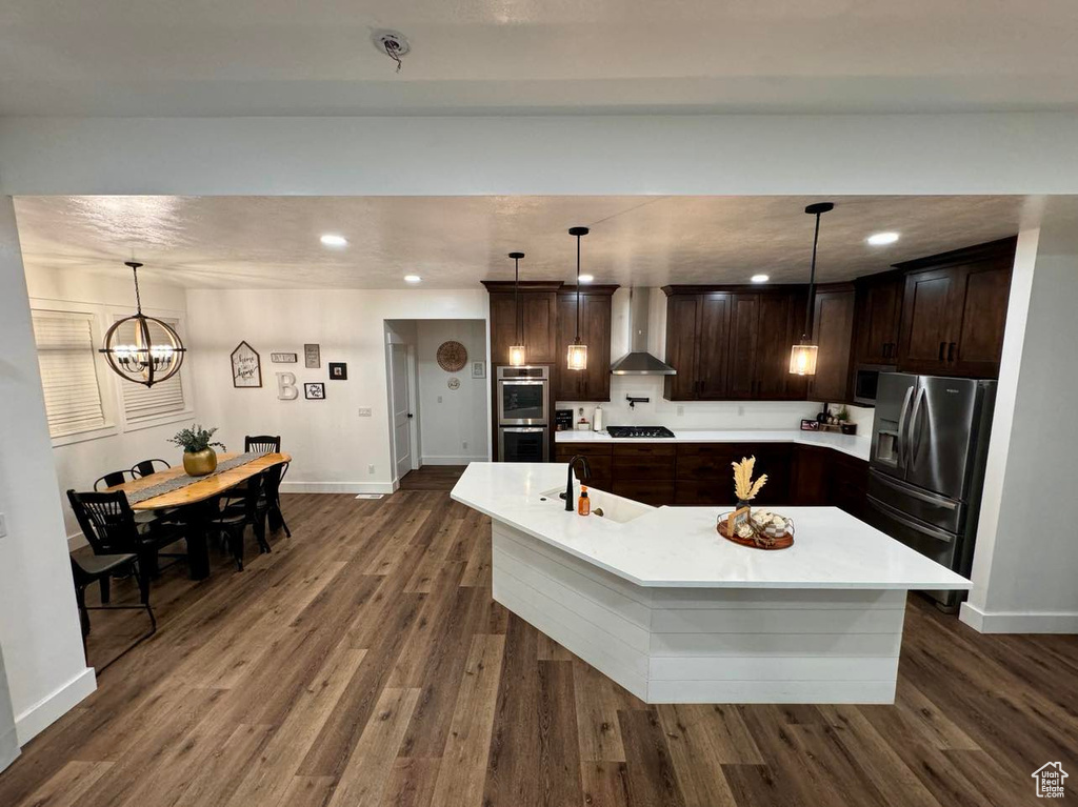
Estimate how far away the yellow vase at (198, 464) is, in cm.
386.5
